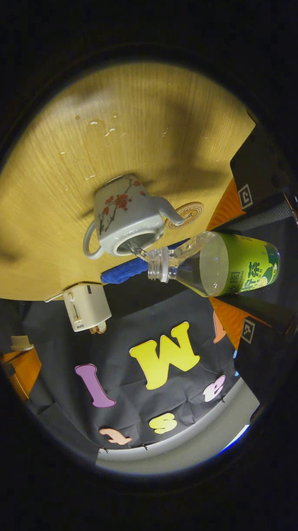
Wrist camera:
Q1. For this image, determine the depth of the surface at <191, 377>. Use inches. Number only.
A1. 21.2

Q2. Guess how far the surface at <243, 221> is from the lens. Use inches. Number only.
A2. 2.6

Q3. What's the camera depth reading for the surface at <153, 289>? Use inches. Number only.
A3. 24.0

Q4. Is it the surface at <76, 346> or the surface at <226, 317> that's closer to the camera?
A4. surface at <226, 317>

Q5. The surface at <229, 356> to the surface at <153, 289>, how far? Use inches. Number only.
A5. 29.8

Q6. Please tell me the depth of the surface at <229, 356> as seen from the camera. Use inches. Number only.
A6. 23.6

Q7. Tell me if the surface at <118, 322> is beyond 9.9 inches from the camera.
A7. Yep.

